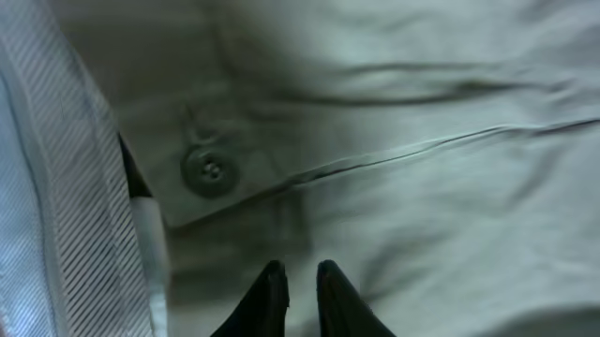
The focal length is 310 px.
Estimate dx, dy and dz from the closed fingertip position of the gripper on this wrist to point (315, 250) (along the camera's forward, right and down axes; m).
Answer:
(0.020, 0.006, -0.003)

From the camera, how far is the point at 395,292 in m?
0.13

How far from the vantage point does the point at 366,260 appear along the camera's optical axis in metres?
0.12

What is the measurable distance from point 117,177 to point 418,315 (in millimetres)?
129

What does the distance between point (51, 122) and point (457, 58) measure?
0.15 meters

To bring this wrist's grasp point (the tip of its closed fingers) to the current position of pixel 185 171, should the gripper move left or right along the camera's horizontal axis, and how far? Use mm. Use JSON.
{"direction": "left", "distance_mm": 37}

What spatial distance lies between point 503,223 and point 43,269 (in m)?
0.18

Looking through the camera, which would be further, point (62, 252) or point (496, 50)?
point (496, 50)

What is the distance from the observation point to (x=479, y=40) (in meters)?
0.13

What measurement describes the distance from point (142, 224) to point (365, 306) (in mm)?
70

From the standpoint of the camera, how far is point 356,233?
12.0cm

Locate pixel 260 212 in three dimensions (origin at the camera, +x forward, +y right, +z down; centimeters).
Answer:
(10.7, -1.5, 1.6)

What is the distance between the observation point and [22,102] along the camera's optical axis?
0.08 meters

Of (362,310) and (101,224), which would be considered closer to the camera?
(362,310)

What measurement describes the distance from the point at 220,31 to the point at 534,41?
14.5cm

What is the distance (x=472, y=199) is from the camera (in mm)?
136

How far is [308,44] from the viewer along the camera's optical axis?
0.11 meters

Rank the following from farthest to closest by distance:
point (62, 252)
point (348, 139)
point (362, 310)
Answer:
point (348, 139)
point (62, 252)
point (362, 310)

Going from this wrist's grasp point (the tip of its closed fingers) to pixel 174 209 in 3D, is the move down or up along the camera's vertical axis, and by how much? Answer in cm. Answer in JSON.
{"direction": "up", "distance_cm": 2.1}

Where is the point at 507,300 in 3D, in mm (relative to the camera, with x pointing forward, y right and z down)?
(146, 100, 64)

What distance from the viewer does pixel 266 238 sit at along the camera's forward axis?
0.356 ft

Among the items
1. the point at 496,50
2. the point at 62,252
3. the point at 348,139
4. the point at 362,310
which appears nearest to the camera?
the point at 362,310

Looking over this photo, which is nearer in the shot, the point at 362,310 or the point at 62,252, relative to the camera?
the point at 362,310

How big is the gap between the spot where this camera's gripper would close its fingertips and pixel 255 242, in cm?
2.1

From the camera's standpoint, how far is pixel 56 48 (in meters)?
0.08

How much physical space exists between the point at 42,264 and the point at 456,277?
15.3cm

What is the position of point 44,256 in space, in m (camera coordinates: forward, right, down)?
(0.083, -0.071, 0.024)
